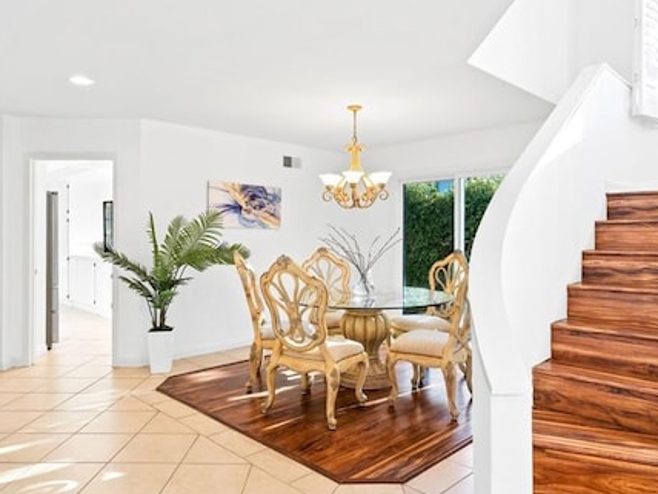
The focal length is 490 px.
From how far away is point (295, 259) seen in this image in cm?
607

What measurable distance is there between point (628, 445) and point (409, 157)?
4642mm

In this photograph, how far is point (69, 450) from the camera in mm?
2825

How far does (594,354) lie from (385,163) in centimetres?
445

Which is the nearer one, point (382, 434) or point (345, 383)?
point (382, 434)

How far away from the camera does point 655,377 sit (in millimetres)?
2063

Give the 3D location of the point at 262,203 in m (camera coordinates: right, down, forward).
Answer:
(-0.78, -0.51, 5.62)

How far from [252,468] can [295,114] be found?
3.06 metres

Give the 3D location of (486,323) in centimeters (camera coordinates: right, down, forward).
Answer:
(51, 25, 159)

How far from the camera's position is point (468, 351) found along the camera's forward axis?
133 inches

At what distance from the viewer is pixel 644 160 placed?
146 inches

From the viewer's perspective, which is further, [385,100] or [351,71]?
[385,100]

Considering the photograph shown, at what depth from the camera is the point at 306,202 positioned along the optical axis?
20.2 ft

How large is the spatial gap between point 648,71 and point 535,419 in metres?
2.83

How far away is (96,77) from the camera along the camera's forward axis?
11.3 ft

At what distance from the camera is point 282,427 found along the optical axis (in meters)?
3.17

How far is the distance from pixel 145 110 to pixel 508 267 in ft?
11.8

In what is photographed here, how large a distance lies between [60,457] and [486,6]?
3323mm

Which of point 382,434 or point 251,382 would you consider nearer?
point 382,434

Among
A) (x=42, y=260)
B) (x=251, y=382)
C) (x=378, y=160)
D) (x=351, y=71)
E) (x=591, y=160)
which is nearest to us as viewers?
(x=591, y=160)

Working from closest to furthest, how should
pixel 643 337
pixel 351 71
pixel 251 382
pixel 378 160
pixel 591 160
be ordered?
pixel 643 337 → pixel 591 160 → pixel 351 71 → pixel 251 382 → pixel 378 160

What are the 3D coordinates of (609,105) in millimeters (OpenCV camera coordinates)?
(1783, -903, 3071)

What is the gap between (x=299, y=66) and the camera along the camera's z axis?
10.7ft
